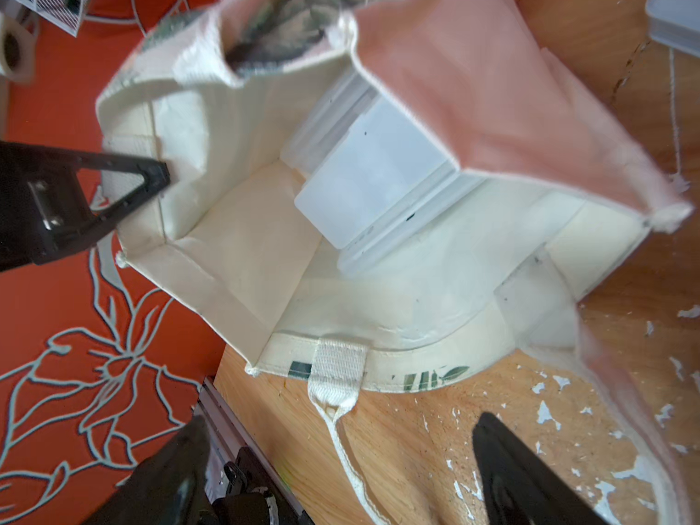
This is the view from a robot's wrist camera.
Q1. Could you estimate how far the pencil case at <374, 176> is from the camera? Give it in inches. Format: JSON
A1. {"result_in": 9.7}

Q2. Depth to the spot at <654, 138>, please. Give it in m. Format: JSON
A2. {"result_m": 0.216}

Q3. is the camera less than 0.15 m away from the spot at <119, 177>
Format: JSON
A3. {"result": false}

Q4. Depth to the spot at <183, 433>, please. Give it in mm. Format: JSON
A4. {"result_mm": 85}

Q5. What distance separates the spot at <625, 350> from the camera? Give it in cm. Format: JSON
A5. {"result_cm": 19.8}

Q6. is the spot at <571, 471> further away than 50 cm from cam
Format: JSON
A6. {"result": false}

